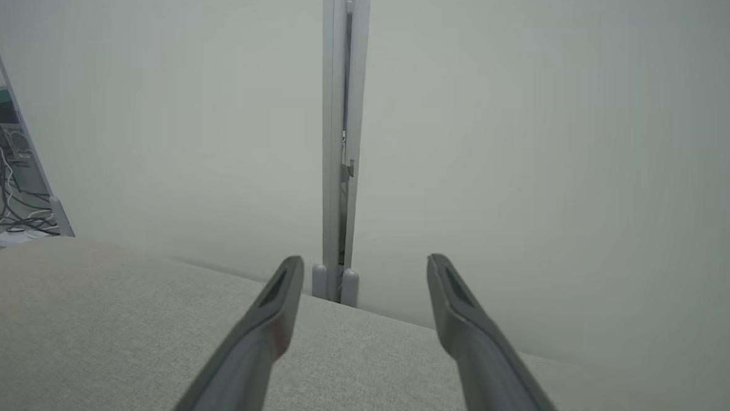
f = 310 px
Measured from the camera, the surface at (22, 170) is 1279 millimetres away.
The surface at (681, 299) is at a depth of 499 millimetres.
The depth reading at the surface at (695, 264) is 476 millimetres.
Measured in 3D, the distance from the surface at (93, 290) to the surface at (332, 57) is 520 millimetres.
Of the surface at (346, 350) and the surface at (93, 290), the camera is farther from the surface at (93, 290).
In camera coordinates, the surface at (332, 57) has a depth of 564 millimetres.
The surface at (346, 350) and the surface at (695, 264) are 582 millimetres apart.
